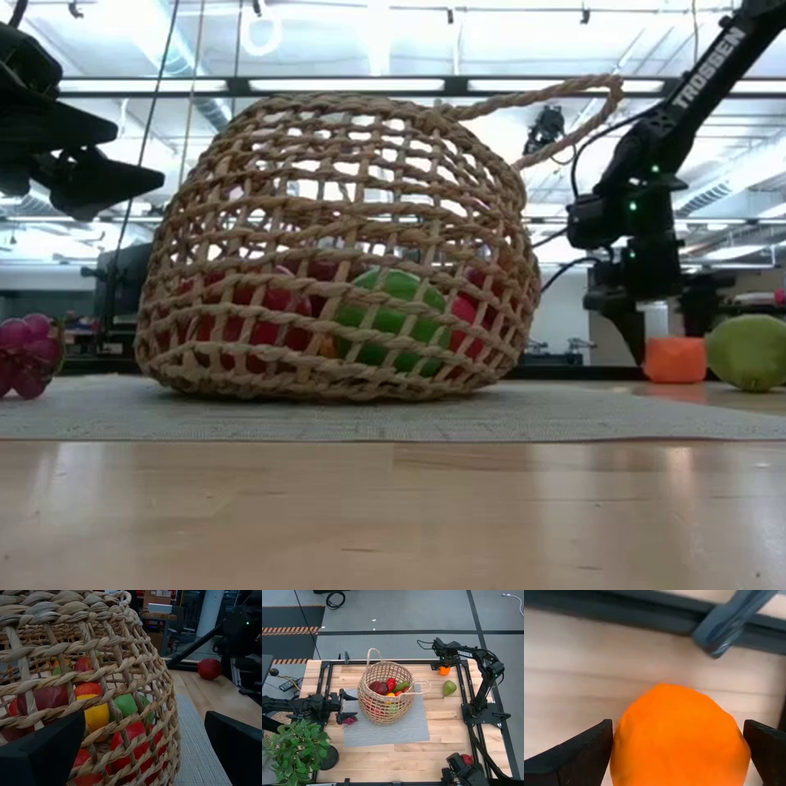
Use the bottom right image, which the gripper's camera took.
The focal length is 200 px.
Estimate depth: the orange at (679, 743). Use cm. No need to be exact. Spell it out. Nine centimetres.
